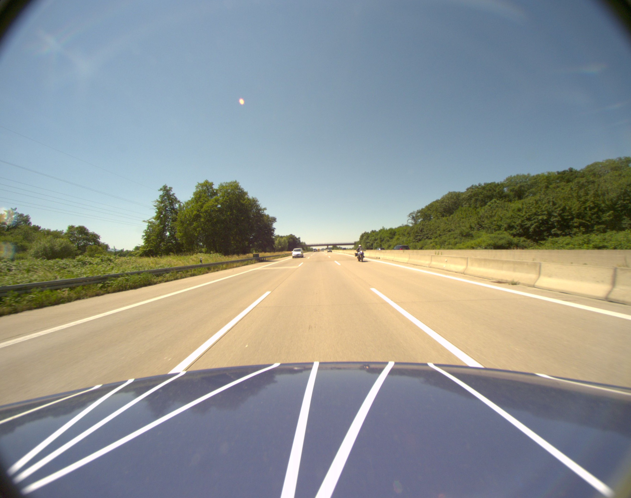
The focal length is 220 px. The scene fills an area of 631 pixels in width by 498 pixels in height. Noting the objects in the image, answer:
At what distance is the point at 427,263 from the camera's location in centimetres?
1473

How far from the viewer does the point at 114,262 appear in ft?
44.6

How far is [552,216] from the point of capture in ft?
127

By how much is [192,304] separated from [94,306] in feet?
11.4

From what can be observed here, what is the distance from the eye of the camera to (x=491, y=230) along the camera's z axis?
46.8m

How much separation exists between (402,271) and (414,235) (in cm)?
6822

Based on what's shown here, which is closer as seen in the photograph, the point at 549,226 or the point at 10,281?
the point at 10,281

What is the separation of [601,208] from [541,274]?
50.5 m

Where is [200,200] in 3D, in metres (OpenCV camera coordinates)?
(-18.70, -8.27, 35.79)

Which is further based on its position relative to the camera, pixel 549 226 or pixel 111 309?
pixel 549 226

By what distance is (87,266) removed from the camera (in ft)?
40.0

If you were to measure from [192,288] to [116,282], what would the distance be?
310cm

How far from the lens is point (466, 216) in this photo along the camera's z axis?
219 ft

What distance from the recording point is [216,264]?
20092 mm

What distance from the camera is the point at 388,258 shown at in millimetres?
22945

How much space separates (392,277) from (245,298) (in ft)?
24.5

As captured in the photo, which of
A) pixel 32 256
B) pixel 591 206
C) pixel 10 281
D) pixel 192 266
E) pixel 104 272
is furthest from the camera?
pixel 32 256

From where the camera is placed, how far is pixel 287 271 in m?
17.2

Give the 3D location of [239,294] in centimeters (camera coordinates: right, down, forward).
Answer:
(-297, 165, 856)

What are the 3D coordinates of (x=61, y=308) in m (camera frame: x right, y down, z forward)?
(-8.42, 1.89, 7.31)

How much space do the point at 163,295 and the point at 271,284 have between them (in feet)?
14.3

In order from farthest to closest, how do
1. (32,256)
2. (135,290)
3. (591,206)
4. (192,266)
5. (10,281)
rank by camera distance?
(32,256) → (591,206) → (192,266) → (135,290) → (10,281)

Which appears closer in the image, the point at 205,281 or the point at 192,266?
the point at 205,281
